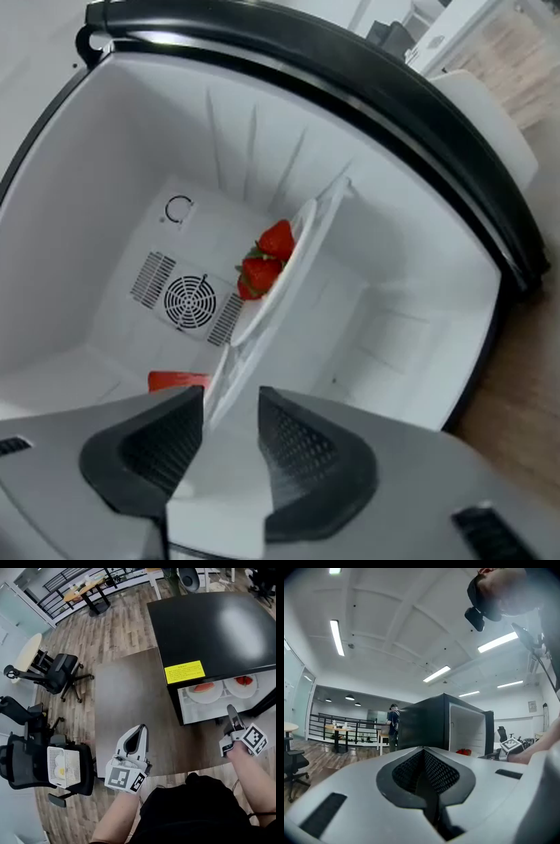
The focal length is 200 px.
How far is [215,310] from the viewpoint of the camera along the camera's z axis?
303mm

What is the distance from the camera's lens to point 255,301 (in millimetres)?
204

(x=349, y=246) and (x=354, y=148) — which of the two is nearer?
(x=354, y=148)

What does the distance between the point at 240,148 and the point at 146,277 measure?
0.239m

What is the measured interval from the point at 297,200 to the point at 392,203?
102 mm

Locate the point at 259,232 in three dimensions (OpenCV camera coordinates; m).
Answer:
(-0.031, -0.076, 0.321)

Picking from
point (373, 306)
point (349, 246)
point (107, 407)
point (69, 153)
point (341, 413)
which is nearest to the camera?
point (107, 407)

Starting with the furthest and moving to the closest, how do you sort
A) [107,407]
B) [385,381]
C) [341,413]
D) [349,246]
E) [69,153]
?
[349,246] → [385,381] → [69,153] → [341,413] → [107,407]

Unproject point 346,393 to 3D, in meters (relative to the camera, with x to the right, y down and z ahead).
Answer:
(0.098, 0.157, 0.267)

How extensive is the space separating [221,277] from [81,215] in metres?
0.210

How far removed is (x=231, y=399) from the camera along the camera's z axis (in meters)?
0.142

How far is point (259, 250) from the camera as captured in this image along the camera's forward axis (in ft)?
0.613

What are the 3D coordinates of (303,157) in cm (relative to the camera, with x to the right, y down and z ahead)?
(2.3, -10.3, 16.4)

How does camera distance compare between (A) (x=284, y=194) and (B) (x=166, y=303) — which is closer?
(A) (x=284, y=194)

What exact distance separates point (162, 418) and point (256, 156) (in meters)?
0.215

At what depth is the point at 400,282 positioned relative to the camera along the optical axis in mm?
281

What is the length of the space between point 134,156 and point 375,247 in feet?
1.047

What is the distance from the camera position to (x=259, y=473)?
0.244 m

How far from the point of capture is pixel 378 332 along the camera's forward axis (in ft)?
0.932

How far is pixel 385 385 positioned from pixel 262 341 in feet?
0.586

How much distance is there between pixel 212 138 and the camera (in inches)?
6.96

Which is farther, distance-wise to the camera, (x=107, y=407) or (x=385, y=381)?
(x=385, y=381)

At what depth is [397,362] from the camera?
0.749 feet
